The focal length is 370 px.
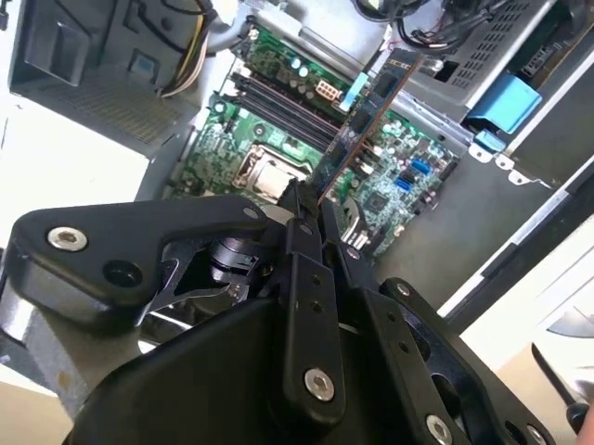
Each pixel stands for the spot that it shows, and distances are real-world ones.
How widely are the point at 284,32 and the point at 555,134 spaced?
23.5 cm

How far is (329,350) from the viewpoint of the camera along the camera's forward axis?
0.072 m

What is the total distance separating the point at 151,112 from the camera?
29.2cm

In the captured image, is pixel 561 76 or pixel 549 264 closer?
pixel 561 76

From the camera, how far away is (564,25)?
19.5 cm

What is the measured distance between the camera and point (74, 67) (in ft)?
0.669

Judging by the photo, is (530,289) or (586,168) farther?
(530,289)

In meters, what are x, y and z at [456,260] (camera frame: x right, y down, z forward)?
(0.142, 0.035, 0.323)

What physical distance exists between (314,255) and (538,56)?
193 mm

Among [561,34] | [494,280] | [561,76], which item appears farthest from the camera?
[494,280]

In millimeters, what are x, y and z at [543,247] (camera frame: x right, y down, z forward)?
(167, 18, 245)

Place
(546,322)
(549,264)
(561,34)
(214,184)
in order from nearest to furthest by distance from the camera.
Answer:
(561,34)
(214,184)
(549,264)
(546,322)

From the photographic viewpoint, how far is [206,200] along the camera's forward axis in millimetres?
104

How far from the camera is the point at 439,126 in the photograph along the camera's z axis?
1.234 ft

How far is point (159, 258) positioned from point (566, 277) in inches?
22.69

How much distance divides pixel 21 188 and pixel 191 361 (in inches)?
9.43

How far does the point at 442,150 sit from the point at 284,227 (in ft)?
0.995

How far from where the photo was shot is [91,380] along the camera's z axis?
0.191 ft

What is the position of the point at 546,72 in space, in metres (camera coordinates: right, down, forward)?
(0.145, -0.086, 0.210)

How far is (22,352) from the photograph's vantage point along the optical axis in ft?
0.240

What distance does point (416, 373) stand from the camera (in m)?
0.075

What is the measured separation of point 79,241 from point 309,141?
1.023 feet

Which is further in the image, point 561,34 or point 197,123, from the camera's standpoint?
point 197,123
